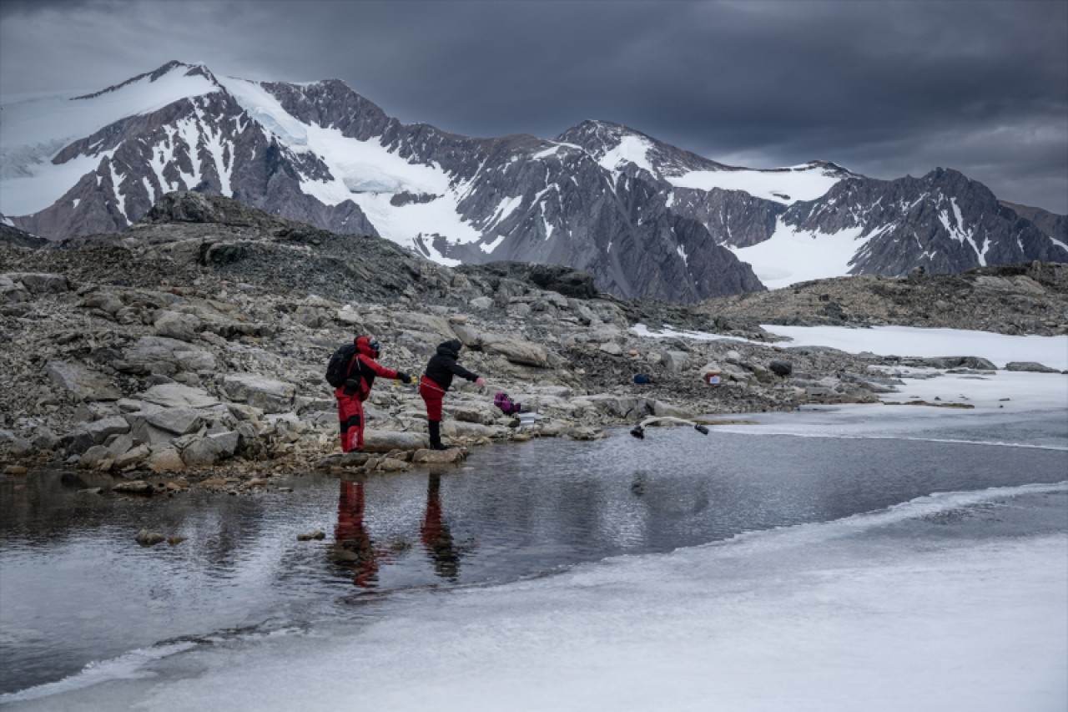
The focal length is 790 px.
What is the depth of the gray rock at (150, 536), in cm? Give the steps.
Opposite edges: (134, 537), (166, 537)
True size ≈ 34.7 cm
Size in pixels = 166 - 134 = 32 px
Distance from the camera = focal length * true size / size in pixels = 790 * 34.7 / 32 = 856.7 cm
